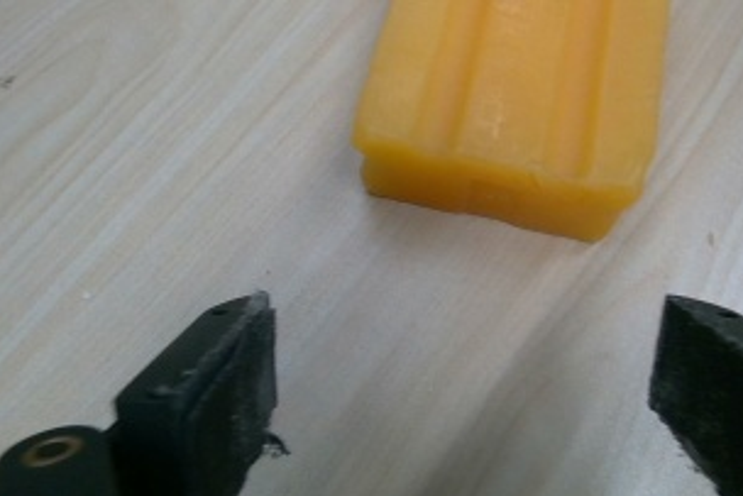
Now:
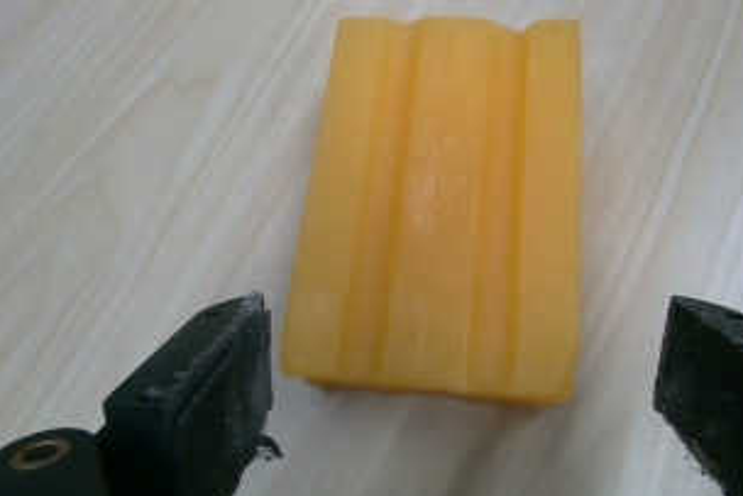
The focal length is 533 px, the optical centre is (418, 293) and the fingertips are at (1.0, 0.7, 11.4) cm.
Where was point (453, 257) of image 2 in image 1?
[538, 55]
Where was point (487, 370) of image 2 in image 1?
[561, 161]
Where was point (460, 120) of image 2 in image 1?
out of view
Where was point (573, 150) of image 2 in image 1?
out of view
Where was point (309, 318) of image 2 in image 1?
[388, 89]
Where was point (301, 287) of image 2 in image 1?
[383, 61]
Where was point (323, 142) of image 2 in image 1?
out of view
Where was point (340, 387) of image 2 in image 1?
[394, 194]
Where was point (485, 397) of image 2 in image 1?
[553, 193]
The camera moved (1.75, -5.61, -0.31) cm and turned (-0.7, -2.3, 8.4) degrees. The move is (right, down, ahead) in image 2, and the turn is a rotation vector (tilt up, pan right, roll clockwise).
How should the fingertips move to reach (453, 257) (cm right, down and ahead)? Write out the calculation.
In image 1: (538, 55)
Lens distortion: small
With the camera's turn undone = (538, 55) rotated by (0.7, 2.3, -8.4) degrees = (524, 28)
Parallax in y = 28 - 257 = -229 px
Pixels from centre = 28 - 293 = -265 px
Depth = (focal length * move down - pixels from centre * move ahead) / parallax = (533 * (-5.61) - (-265) * (-0.31)) / (-229) = (-2990.13 - 82.15) / (-229) = -3072.28 / (-229) = 13.4 cm
Right of the camera = (x - centre x) * depth / focal length = (453 - 418) * 13.4 / 533 = 0.9 cm
Down from the camera = (y - centre y) * depth / focal length = (257 - 293) * 13.4 / 533 = -0.9 cm
Offset = (right, down, depth) - fingertips = (0.9, -0.9, 13.4) - (1.0, 0.7, 11.4) = (-0.1, -1.6, 2.0) cm
Between the fingers? no
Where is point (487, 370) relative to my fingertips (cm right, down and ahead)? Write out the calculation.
In image 1: (561, 161)
Lens distortion: small
With the camera's turn undone = (561, 161) rotated by (0.7, 2.3, -8.4) degrees = (563, 131)
Parallax in y = 131 - 370 = -239 px
Pixels from centre = 131 - 293 = -162 px
Depth = (focal length * move down - pixels from centre * move ahead) / parallax = (533 * (-5.61) - (-162) * (-0.31)) / (-239) = (-2990.13 - 50.22) / (-239) = -3040.35 / (-239) = 12.7 cm
Right of the camera = (x - centre x) * depth / focal length = (487 - 418) * 12.7 / 533 = 1.6 cm
Down from the camera = (y - centre y) * depth / focal length = (370 - 293) * 12.7 / 533 = 1.8 cm
Offset = (right, down, depth) - fingertips = (1.6, 1.8, 12.7) - (1.0, 0.7, 11.4) = (0.6, 1.1, 1.3) cm
Between the fingers? maybe
